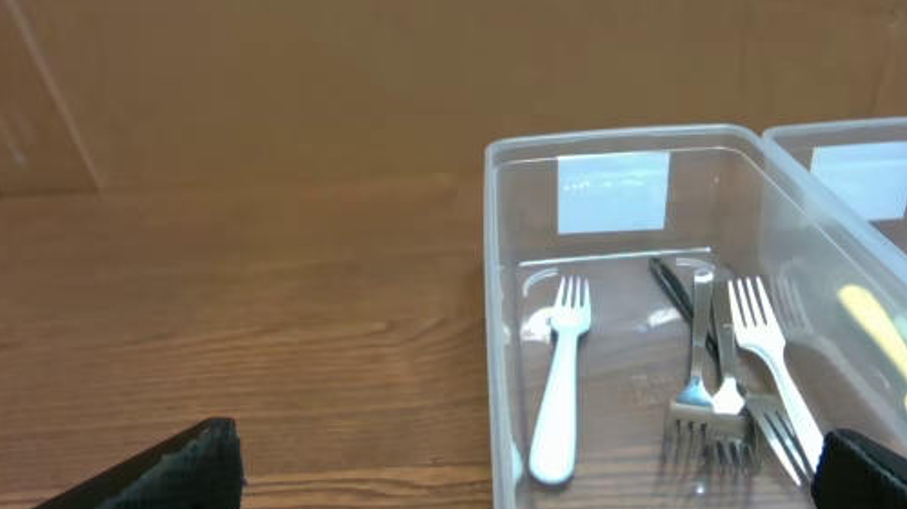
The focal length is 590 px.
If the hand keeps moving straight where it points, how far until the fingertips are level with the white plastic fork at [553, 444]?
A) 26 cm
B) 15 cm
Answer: B
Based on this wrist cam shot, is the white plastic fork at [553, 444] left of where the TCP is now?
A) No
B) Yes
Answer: A
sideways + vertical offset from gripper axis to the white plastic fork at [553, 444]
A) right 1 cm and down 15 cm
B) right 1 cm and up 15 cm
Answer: A
